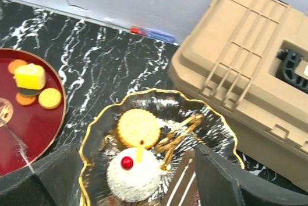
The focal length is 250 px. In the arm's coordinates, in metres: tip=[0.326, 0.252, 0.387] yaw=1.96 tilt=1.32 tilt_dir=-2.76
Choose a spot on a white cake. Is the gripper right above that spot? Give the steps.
White cake: at (134, 175)
Spot straight below the gripper: (132, 183)
Error right in the image ≈ 0.001 m
Error up in the image ≈ 0.008 m
Image right, in the arm's axes = (cos(yaw), sin(yaw)) = (cos(1.96), sin(1.96)) = (-0.379, 0.925)
Image up, in the arm's axes = (-sin(yaw), cos(yaw)) = (-0.925, -0.379)
Move = error right × image right + error up × image up = 0.001 × (-0.379, 0.925) + 0.008 × (-0.925, -0.379) = (-0.008, -0.002) m
Goal = tip + move = (0.326, 0.252) + (-0.008, -0.002) = (0.318, 0.250) m
Distance to move = √((-0.008)² + (-0.002)²) = 0.008 m
Lined up (within 0.02 m)? 0.008 < 0.02, so yes
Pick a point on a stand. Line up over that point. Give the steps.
Stand: at (212, 135)
Spot straight below the gripper: (132, 183)
Error right in the image ≈ 0.087 m
Error up in the image ≈ 0.056 m
Image right, in the arm's axes = (cos(yaw), sin(yaw)) = (cos(1.96), sin(1.96)) = (-0.379, 0.925)
Image up, in the arm's axes = (-sin(yaw), cos(yaw)) = (-0.925, -0.379)
Move = error right × image right + error up × image up = 0.087 × (-0.379, 0.925) + 0.056 × (-0.925, -0.379) = (-0.085, 0.059) m
Goal = tip + move = (0.326, 0.252) + (-0.085, 0.059) = (0.241, 0.311) m
Distance to move = √((-0.085)² + 0.059²) = 0.103 m
Lined up before moving (within 0.02 m)? 0.103 ≥ 0.02, so no
